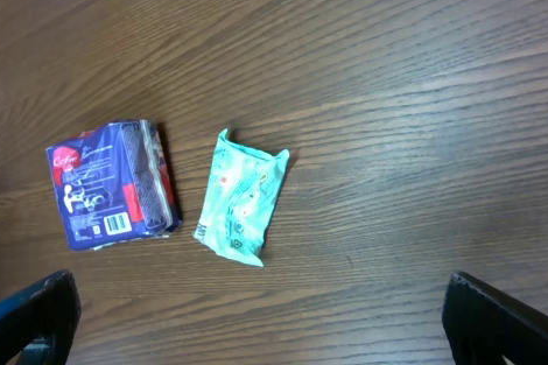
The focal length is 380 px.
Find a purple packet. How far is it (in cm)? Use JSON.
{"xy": [107, 162], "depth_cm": 38.0}
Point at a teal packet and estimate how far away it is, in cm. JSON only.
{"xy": [247, 172], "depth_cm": 34.7}
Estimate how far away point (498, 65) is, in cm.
28.5
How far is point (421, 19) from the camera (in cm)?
30.9
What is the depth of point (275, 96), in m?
0.366
